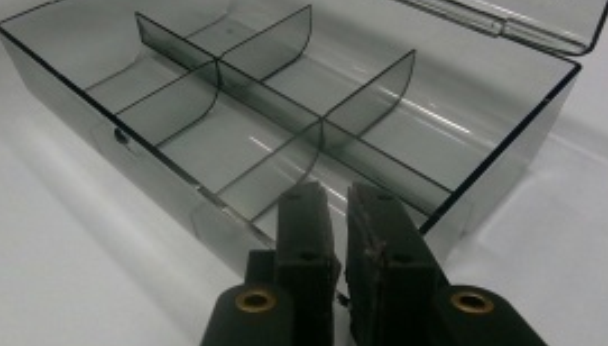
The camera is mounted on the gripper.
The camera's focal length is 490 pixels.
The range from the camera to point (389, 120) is 21.2cm.
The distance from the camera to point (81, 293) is 15.7cm.
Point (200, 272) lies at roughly 16.2cm from the camera.
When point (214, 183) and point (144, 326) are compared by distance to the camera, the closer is point (144, 326).
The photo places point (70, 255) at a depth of 16.8cm.
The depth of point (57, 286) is 15.9cm.
